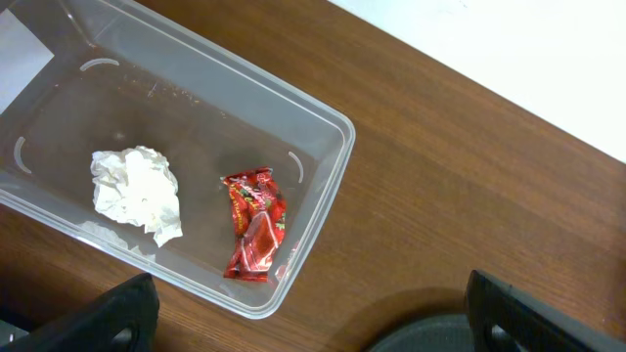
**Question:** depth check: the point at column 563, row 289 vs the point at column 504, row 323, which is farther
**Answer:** point at column 563, row 289

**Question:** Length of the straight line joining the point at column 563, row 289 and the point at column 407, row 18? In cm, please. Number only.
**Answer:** 40.8

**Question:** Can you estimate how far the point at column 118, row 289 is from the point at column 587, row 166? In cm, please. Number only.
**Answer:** 59.5

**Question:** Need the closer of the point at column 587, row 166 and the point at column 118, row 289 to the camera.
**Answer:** point at column 118, row 289

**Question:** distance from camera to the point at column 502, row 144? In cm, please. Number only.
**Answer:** 44.2

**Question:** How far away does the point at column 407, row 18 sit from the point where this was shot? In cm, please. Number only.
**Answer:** 41.6

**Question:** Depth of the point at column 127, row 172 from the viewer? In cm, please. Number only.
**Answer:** 28.2

